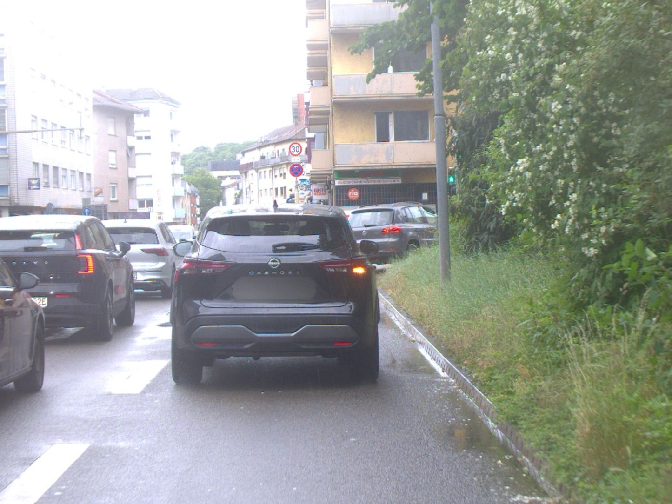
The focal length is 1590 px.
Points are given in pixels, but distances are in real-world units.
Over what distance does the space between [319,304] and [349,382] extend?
73 centimetres

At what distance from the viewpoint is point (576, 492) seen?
319 inches

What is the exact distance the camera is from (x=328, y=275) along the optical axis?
1308 centimetres

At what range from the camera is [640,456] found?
765 centimetres

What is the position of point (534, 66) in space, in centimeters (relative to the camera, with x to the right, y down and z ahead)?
(139, -129, 1115)

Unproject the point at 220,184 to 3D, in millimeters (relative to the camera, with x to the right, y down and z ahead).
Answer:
(-944, -551, 13038)

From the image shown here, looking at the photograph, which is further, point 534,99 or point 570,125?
point 534,99

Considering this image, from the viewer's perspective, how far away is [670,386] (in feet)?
28.4

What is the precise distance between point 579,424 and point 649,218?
4.01 feet

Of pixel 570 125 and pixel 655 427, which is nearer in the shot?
pixel 655 427

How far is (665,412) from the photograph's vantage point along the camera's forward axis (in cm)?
763

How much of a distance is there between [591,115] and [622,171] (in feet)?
1.40

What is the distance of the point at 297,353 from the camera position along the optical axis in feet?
42.9

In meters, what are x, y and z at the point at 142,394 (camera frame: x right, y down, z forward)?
(-1.63, 1.20, 13.44)

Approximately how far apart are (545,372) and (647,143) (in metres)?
2.13

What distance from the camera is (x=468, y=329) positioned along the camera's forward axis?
15539mm

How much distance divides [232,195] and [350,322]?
142 centimetres

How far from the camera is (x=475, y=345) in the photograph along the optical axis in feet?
49.7

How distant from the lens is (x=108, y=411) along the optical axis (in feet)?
41.1

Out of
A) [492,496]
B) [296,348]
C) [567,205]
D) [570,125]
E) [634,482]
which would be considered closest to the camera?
[634,482]

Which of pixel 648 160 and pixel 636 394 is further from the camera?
pixel 648 160

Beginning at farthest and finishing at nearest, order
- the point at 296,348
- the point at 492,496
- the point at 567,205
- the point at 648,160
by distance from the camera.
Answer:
the point at 296,348 > the point at 567,205 > the point at 648,160 > the point at 492,496

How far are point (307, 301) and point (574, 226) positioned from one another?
10.4 feet
